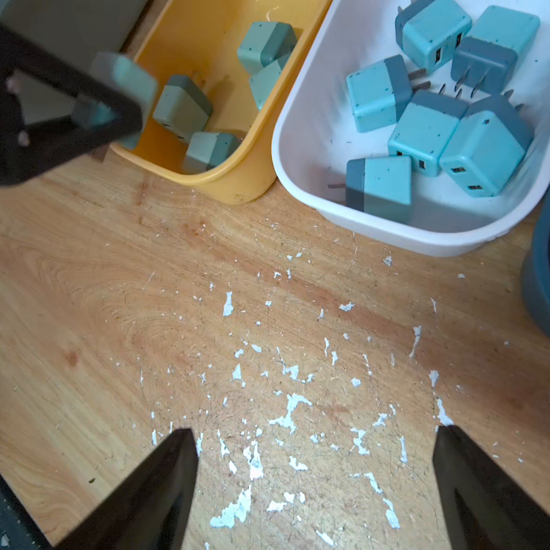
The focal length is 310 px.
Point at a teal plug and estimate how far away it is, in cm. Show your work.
Location: (493, 48)
Edge pixels: (467, 34), (516, 66)
Apparent size = sqrt((516 - 467)^2 + (66 - 34)^2) = 59 px
True size: about 4.2 cm
Depth = focal length * true size / apparent size = 310 * 4.2 / 59 = 22.1 cm
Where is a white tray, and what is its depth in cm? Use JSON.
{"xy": [316, 140], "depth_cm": 25.4}
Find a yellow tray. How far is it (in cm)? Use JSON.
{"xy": [194, 39], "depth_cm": 32.3}
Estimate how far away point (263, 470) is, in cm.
21.9
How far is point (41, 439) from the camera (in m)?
0.285
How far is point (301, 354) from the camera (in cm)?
23.3
